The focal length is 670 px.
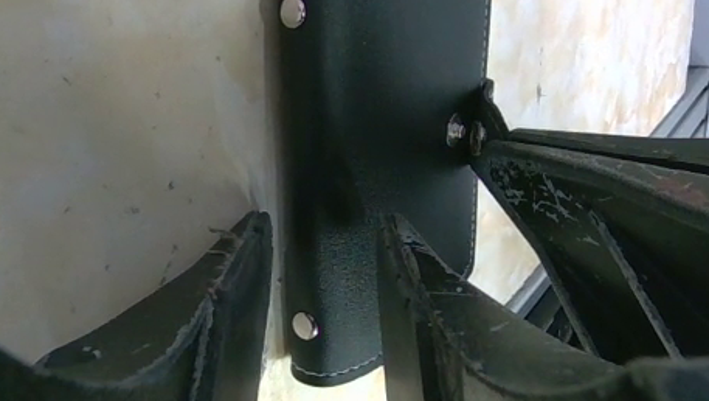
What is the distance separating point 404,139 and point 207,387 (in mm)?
100

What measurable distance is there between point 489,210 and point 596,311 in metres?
0.100

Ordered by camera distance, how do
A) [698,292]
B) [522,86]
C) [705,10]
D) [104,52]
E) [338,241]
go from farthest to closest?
[705,10] → [522,86] → [338,241] → [698,292] → [104,52]

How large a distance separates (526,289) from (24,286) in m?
0.238

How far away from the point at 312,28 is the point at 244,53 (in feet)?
0.050

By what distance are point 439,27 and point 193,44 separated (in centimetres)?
6.7

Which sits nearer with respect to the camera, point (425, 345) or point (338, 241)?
point (425, 345)

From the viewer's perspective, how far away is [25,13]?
0.099 metres

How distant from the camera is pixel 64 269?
11.6cm

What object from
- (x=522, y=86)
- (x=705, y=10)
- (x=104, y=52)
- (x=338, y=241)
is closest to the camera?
(x=104, y=52)

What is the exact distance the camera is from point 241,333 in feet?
0.350

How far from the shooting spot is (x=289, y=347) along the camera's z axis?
172mm

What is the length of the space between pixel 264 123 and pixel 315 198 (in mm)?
20

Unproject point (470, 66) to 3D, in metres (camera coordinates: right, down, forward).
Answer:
(0.031, -0.036, 0.179)

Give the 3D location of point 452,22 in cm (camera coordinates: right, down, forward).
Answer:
(2.5, -4.5, 16.9)

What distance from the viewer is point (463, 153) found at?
0.611ft

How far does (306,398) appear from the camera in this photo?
187 mm

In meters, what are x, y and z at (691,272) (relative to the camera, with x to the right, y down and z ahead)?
(0.067, 0.014, 0.138)

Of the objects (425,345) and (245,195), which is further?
(245,195)

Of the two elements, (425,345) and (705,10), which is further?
(705,10)

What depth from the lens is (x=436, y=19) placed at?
0.164 metres

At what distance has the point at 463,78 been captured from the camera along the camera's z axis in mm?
178

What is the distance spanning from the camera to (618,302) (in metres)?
0.159
